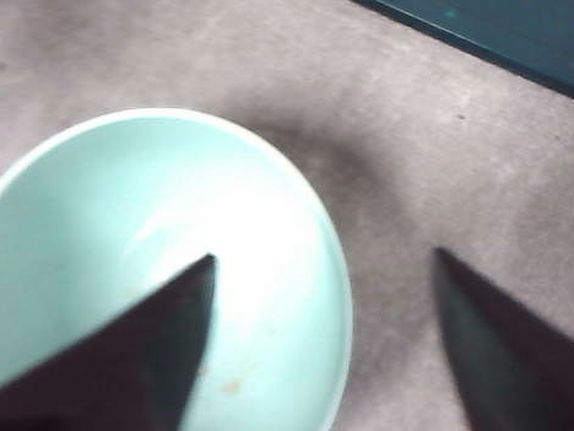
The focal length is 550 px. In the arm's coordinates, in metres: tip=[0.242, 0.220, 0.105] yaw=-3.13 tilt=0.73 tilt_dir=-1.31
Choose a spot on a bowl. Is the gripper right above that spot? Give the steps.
Bowl: at (125, 197)
Spot straight below the gripper: (355, 282)
Gap right in the picture ≈ -0.085 m
Gap up in the picture ≈ 0.031 m
Picture right, in the arm's axes = (cos(yaw), sin(yaw)) = (cos(-3.13), sin(-3.13)) = (-1.000, -0.012)
Picture up, in the arm's axes = (-sin(yaw), cos(yaw)) = (0.012, -1.000)
Move = gap right × picture right + gap up × picture up = -0.085 × (-1.000, -0.012) + 0.031 × (0.012, -1.000) = (0.085, -0.030) m
Target = tip + move = (0.242, 0.220) + (0.085, -0.030) = (0.327, 0.190) m
Distance to move = √(0.085² + (-0.030)²) = 0.090 m
Lined up (within 0.02 m)? 0.090 ≥ 0.02, so no
